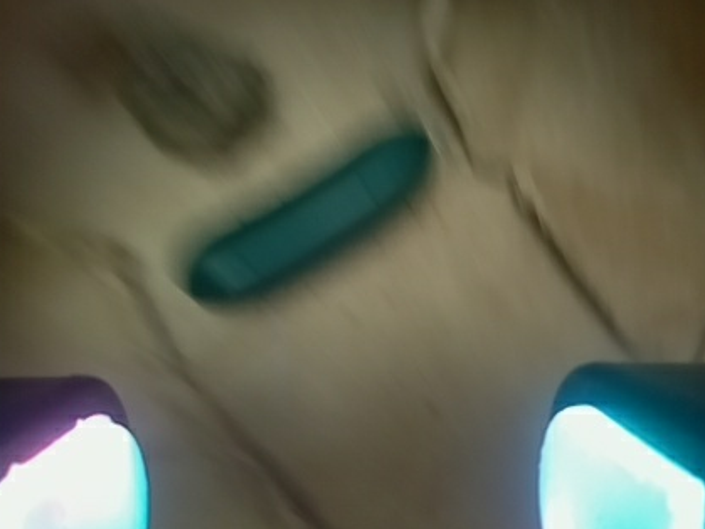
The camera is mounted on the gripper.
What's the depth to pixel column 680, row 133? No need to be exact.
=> Roughly 17 cm.
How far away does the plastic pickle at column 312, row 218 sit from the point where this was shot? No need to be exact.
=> Roughly 15 cm.
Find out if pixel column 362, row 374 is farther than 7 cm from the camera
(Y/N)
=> Y.
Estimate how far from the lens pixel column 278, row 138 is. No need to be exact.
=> Roughly 16 cm.
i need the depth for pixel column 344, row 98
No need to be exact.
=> Roughly 16 cm.
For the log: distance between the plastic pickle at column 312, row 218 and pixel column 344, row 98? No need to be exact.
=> Roughly 4 cm.
